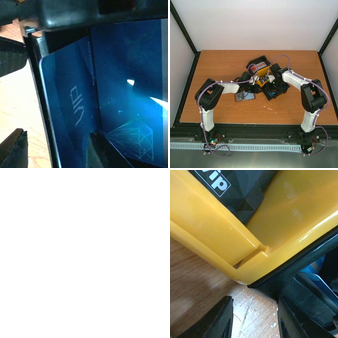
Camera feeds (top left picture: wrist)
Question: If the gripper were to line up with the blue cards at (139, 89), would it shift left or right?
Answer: Right, no doubt.

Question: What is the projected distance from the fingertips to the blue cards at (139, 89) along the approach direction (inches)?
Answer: Around 0.8 in to go.

